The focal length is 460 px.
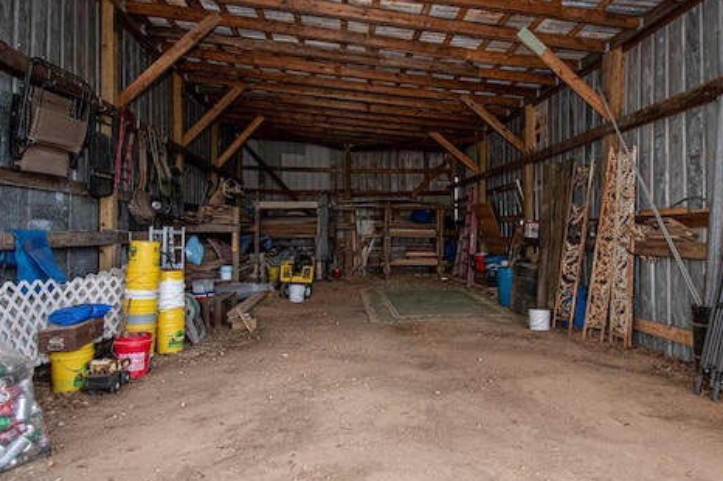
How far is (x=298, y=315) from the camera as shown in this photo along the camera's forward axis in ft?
24.4

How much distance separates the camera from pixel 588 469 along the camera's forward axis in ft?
8.17

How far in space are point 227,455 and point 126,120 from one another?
4978 mm

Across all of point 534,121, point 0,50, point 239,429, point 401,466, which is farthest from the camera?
point 534,121

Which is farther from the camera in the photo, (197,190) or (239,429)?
(197,190)

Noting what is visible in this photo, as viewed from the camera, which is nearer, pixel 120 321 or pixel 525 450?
pixel 525 450

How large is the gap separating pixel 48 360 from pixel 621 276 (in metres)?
6.14

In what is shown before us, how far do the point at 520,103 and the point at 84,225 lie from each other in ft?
25.1

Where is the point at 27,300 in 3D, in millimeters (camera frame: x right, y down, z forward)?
(-2782, 499, 4148)

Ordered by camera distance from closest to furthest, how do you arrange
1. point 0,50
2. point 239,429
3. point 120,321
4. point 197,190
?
point 239,429
point 0,50
point 120,321
point 197,190

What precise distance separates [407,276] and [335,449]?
9.74 meters

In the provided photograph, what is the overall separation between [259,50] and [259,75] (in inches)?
52.9

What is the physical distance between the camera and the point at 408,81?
821 cm

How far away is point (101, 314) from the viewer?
4.18m

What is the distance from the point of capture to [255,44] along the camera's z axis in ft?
23.5

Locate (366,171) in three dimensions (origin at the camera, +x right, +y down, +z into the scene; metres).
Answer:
(0.23, -2.20, 14.68)

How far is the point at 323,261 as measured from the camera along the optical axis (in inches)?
471

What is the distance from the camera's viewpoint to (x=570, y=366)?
4479 mm

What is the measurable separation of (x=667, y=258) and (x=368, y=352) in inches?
138

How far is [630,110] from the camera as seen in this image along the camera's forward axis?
5698mm

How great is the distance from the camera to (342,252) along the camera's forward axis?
45.1 ft

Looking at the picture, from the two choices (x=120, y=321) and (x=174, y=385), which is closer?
(x=174, y=385)

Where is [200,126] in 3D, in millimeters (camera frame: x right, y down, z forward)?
(-2909, -2101, 8767)
